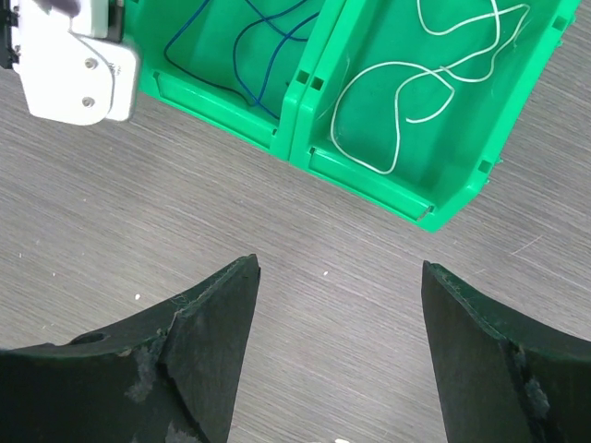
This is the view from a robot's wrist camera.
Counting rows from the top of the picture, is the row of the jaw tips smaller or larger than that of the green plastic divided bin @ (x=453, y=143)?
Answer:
The row number is larger for the jaw tips.
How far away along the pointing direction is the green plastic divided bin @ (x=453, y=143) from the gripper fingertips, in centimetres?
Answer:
Only counting the approach direction, the green plastic divided bin @ (x=453, y=143) is forward of the fingertip plane by 15.3cm.
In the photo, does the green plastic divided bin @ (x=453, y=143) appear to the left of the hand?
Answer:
no
